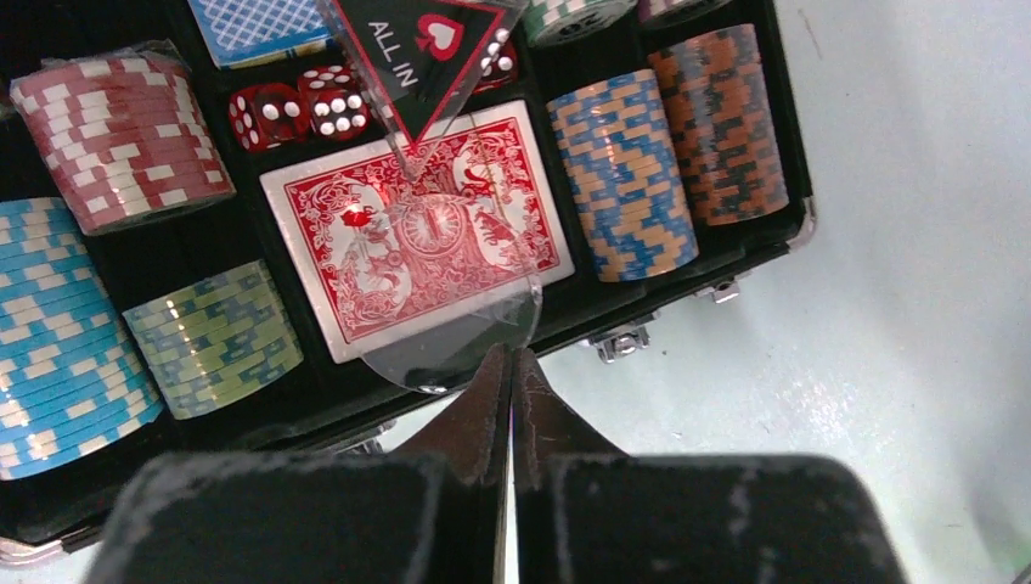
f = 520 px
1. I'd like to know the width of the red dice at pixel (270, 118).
Approx. 2.2 cm
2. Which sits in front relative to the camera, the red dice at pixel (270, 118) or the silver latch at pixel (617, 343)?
The red dice
